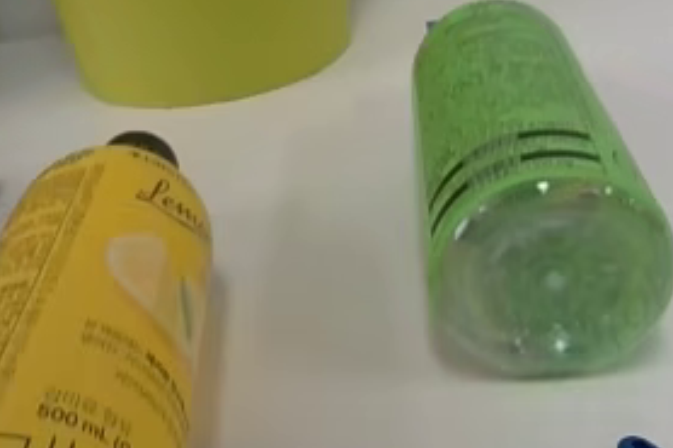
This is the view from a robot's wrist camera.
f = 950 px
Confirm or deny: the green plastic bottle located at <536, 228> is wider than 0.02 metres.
yep

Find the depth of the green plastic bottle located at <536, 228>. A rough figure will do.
0.24 metres

